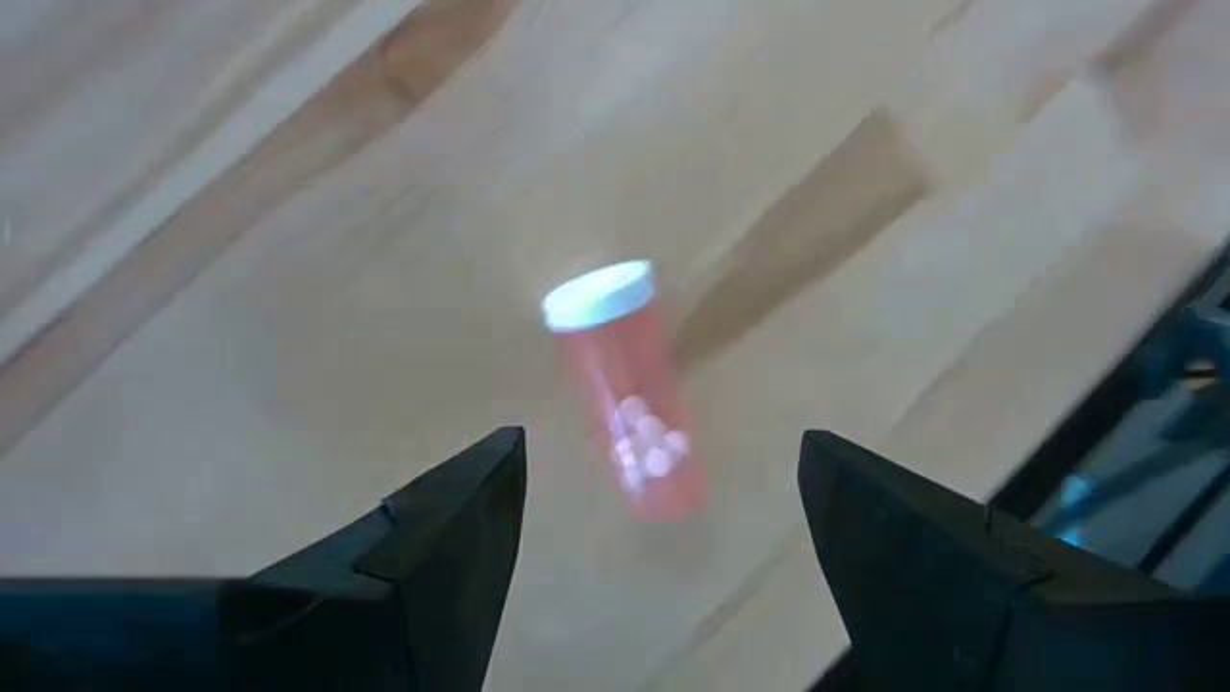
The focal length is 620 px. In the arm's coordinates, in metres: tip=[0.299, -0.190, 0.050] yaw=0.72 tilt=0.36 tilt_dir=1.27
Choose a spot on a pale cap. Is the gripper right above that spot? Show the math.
Pale cap: pixel (598, 296)
Where the gripper would land: (584, 383)
Offset right in the image ≈ 0.005 m
Offset up in the image ≈ 0.024 m
Image right, in the arm's axes = (cos(yaw), sin(yaw)) = (cos(0.72), sin(0.72)) = (0.752, 0.659)
Image up, in the arm's axes = (-sin(yaw), cos(yaw)) = (-0.659, 0.752)
Move = offset right × image right + offset up × image up = 0.005 × (0.752, 0.659) + 0.024 × (-0.659, 0.752) = (-0.012, 0.021) m
Goal = tip + move = (0.299, -0.190) + (-0.012, 0.021) = (0.287, -0.169) m
Length of the move = √((-0.012)² + 0.021²) = 0.024 m
Lined up (within 0.02 m)? 0.024 ≥ 0.02, so no
